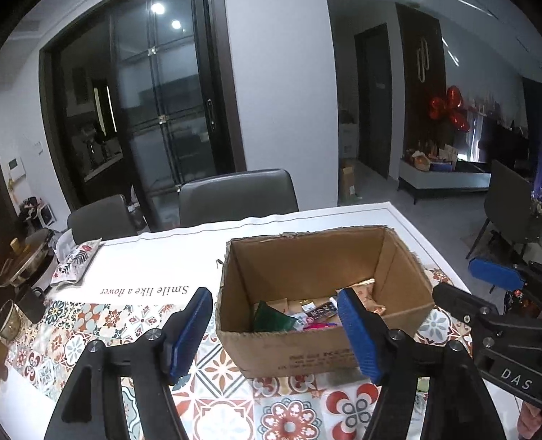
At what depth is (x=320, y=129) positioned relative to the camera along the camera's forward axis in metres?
1.248

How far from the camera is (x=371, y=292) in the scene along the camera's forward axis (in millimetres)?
345

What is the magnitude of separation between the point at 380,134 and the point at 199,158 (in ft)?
7.931

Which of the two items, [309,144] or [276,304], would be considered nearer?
[276,304]

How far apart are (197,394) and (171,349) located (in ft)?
0.902

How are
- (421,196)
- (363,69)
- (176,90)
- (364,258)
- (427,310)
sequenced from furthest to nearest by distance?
(363,69) → (421,196) → (176,90) → (364,258) → (427,310)

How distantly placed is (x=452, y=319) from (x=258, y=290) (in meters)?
0.369

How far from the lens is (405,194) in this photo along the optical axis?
2.206 m

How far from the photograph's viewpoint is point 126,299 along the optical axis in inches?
16.00

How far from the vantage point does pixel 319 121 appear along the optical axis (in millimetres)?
1222

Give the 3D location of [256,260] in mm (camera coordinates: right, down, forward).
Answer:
(-21, 58, 315)

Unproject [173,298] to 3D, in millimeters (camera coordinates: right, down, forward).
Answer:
(-204, 161, 407)

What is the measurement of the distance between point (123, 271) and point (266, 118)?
107.4 cm

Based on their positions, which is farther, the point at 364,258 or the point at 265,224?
the point at 265,224

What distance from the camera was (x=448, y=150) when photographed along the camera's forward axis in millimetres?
1826

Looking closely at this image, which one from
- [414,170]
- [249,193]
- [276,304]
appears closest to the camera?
[276,304]

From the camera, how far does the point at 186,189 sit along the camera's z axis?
0.666 metres

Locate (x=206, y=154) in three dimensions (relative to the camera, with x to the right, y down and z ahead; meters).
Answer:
(-0.429, -0.440, 1.380)

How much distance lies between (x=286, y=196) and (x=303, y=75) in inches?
34.31

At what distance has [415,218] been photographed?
178.7cm

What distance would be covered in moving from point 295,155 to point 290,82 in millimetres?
461

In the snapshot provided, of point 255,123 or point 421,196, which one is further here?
point 421,196

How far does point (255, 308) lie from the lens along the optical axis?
0.363 metres
